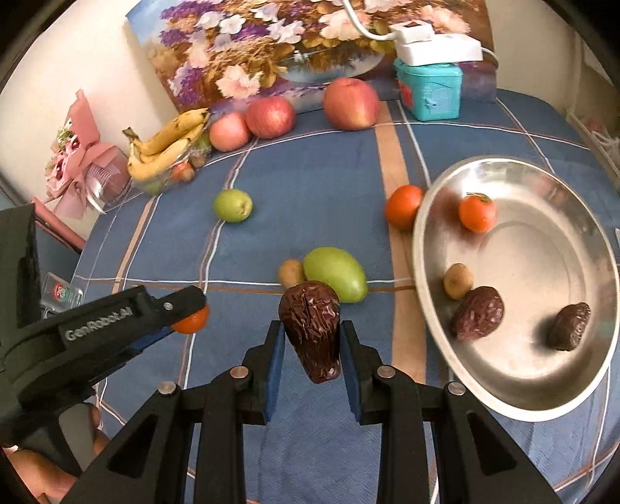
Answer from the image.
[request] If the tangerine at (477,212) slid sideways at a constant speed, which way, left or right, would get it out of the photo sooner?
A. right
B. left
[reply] A
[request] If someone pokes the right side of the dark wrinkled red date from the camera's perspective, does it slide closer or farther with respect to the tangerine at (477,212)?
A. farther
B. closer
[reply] A
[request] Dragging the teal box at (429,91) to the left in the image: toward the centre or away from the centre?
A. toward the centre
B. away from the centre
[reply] A
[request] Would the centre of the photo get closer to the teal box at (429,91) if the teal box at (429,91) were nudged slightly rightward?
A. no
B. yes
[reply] A
